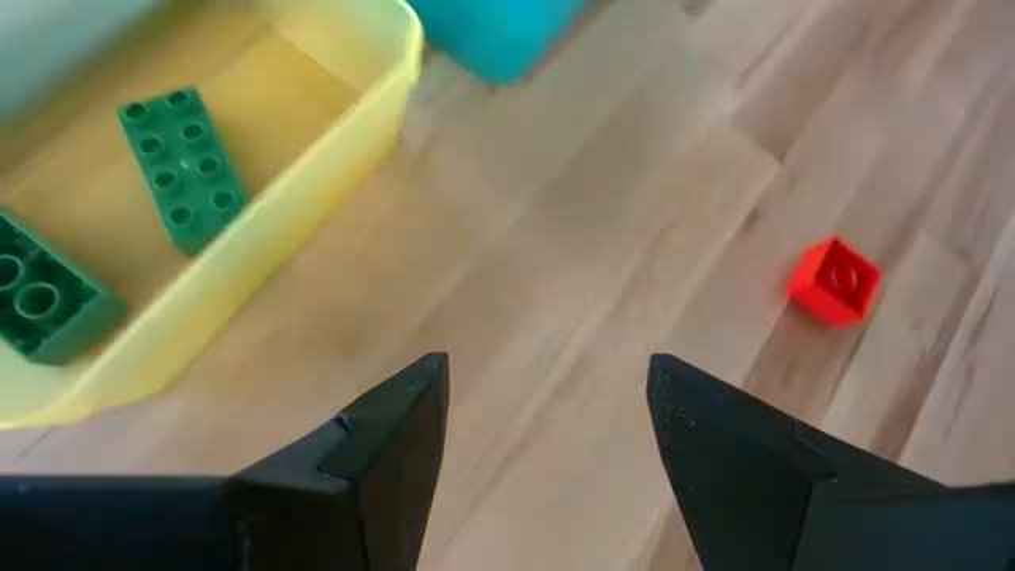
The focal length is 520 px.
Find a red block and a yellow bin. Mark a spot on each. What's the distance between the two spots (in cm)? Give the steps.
Red block: at (833, 283), depth ≈ 24.9 cm
Yellow bin: at (302, 65), depth ≈ 24.4 cm
Gap in the image plane ≈ 27.8 cm
Depth gap = 24.9 - 24.4 = 0.5 cm
Straight-line distance = sqrt(gap in the image plane^2 + depth gap^2) = sqrt(27.8^2 + 0.5^2) = 27.8 cm
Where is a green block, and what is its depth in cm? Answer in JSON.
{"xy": [195, 184], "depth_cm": 20.1}
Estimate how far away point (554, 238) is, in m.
0.249
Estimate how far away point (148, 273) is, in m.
0.207
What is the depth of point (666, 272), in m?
0.256
